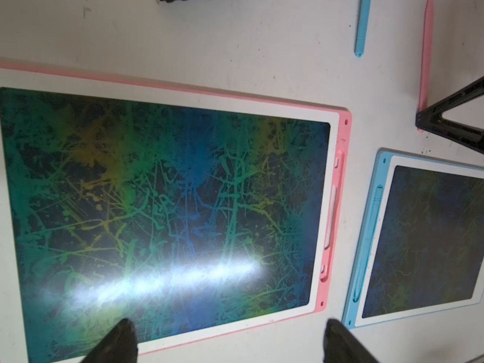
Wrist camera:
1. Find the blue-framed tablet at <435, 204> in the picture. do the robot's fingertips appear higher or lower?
Lower.
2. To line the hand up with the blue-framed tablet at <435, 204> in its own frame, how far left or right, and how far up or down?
0.250 m right, 0.058 m down.
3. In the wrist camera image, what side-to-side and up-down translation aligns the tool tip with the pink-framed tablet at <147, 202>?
0.059 m left, 0.003 m up.
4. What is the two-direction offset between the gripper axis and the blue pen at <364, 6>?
0.117 m right, 0.126 m up.
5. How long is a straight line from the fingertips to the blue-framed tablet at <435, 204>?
Approximately 0.323 m.
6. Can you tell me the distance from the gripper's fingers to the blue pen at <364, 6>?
Approximately 0.260 m.
